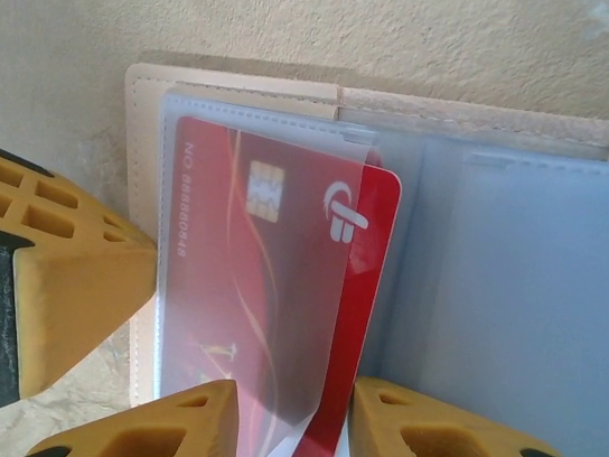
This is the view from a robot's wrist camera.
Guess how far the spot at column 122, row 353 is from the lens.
roughly 14.8 cm
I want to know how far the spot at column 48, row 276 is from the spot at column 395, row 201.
roughly 6.5 cm
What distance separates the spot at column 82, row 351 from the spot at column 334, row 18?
roughly 8.8 cm
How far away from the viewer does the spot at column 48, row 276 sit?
roughly 8.1 cm
